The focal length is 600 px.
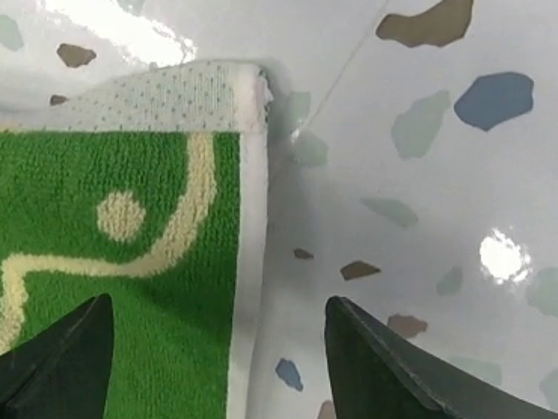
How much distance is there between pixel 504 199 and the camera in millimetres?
142

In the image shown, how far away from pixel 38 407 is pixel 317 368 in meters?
0.101

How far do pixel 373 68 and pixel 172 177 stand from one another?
0.052m

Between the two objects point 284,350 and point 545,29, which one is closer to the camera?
point 545,29

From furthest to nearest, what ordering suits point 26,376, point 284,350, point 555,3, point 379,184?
point 284,350, point 379,184, point 555,3, point 26,376

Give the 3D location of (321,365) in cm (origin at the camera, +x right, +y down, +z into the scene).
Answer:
(1.2, 4.5, 17.2)

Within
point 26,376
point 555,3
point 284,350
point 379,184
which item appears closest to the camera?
point 26,376

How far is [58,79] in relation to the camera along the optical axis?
0.152 m

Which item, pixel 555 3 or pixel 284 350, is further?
pixel 284 350

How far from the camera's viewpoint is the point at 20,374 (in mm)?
88

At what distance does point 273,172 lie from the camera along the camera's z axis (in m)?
0.151

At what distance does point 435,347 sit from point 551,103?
0.224 ft

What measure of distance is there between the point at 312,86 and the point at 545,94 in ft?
0.161

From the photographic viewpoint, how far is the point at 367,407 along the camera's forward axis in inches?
4.23

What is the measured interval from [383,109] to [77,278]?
0.093m

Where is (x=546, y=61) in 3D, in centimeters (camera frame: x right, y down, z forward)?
(5.5, -3.0, 12.8)

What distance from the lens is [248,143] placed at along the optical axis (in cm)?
13.8

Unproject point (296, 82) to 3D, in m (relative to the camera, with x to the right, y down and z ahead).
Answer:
(0.004, -0.029, 0.141)

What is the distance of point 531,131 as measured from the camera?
0.442ft

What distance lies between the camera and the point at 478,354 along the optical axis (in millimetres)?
160

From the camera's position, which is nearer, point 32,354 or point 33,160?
point 32,354

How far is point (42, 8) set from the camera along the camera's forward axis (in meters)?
0.146

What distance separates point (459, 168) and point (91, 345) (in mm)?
91
